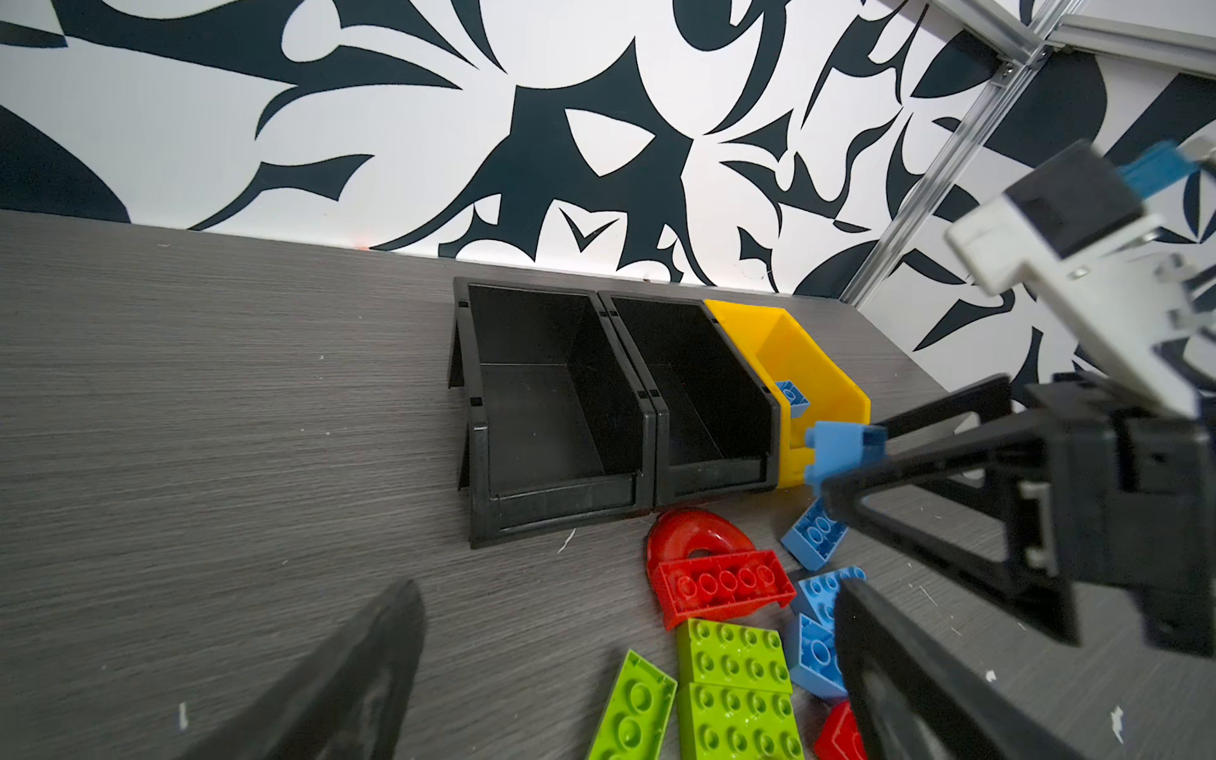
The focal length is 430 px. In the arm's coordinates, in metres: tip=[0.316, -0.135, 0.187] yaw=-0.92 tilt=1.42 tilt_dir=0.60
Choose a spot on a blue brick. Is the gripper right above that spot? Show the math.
Blue brick: pixel (812, 539)
Spot straight below the gripper: below the image
Error right in the image: about 0.209 m
Error up in the image: about 0.149 m
Image right, in the arm's axes = (cos(yaw), sin(yaw)) = (cos(-0.92), sin(-0.92)) = (0.606, -0.796)
Image up, in the arm's axes = (-sin(yaw), cos(yaw)) = (0.796, 0.606)
Move = error right * image right + error up * image up = 0.209 * (0.606, -0.796) + 0.149 * (0.796, 0.606) = (0.245, -0.076) m
New position = tip + move = (0.316, -0.135) + (0.245, -0.076) = (0.561, -0.211) m
Distance to move = sqrt(0.245^2 + (-0.076)^2) = 0.257 m
Lined up (within 0.02 m)? 0.257 >= 0.02, so no
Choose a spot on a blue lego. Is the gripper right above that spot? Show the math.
Blue lego: pixel (812, 663)
Spot straight below the gripper: below the image
Error right in the image: about 0.179 m
Error up in the image: about 0.067 m
Image right, in the arm's axes = (cos(yaw), sin(yaw)) = (cos(-0.92), sin(-0.92)) = (0.606, -0.796)
Image up, in the arm's axes = (-sin(yaw), cos(yaw)) = (0.796, 0.606)
Move = error right * image right + error up * image up = 0.179 * (0.606, -0.796) + 0.067 * (0.796, 0.606) = (0.162, -0.102) m
New position = tip + move = (0.316, -0.135) + (0.162, -0.102) = (0.478, -0.237) m
Distance to move = sqrt(0.162^2 + (-0.102)^2) = 0.191 m
Lined up (within 0.02 m)? 0.191 >= 0.02, so no
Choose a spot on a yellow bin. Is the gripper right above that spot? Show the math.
Yellow bin: pixel (774, 344)
Spot straight below the gripper: below the image
Error right in the image: about 0.226 m
Error up in the image: about 0.365 m
Image right, in the arm's axes = (cos(yaw), sin(yaw)) = (cos(-0.92), sin(-0.92)) = (0.606, -0.796)
Image up, in the arm's axes = (-sin(yaw), cos(yaw)) = (0.796, 0.606)
Move = error right * image right + error up * image up = 0.226 * (0.606, -0.796) + 0.365 * (0.796, 0.606) = (0.427, 0.041) m
New position = tip + move = (0.316, -0.135) + (0.427, 0.041) = (0.743, -0.094) m
Distance to move = sqrt(0.427^2 + 0.041^2) = 0.429 m
Lined up (within 0.02 m)? 0.429 >= 0.02, so no
